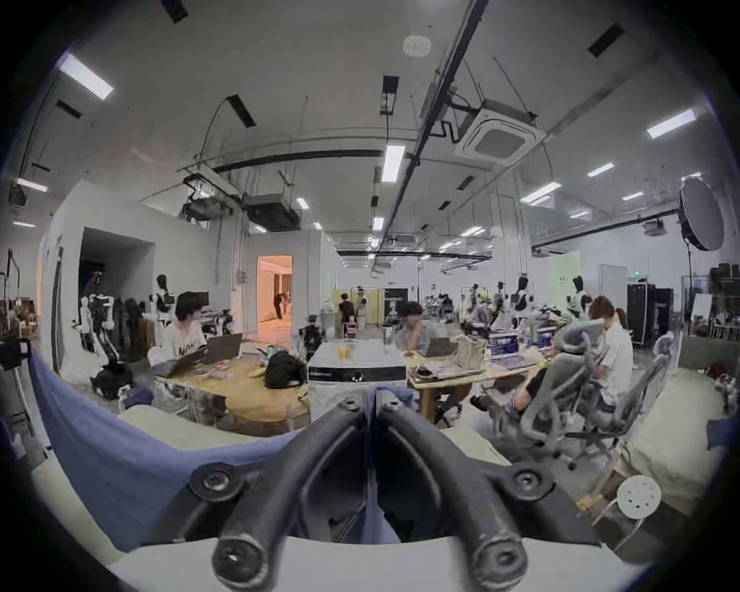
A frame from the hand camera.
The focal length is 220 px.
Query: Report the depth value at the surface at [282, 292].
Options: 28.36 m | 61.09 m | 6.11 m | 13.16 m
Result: 6.11 m
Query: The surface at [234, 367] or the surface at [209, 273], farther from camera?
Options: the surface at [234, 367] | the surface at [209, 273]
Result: the surface at [209, 273]
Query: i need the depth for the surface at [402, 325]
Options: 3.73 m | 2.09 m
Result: 2.09 m
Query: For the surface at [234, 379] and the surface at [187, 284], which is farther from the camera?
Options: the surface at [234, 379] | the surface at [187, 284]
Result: the surface at [187, 284]
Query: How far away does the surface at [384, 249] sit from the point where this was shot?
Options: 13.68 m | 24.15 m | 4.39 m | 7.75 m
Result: 7.75 m
